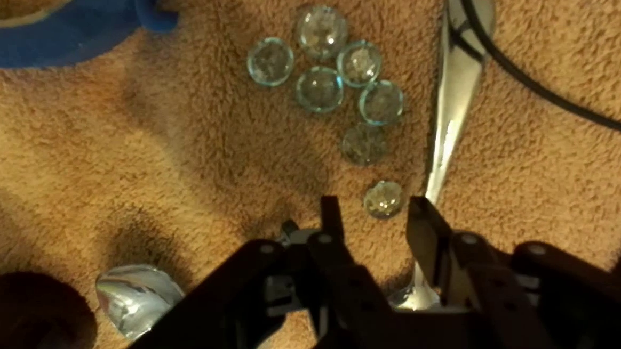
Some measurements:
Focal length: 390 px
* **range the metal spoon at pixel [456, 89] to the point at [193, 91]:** 11 cm
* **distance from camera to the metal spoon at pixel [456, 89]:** 17 cm
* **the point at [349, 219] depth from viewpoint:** 18 cm
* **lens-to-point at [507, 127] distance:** 18 cm
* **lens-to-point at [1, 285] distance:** 17 cm
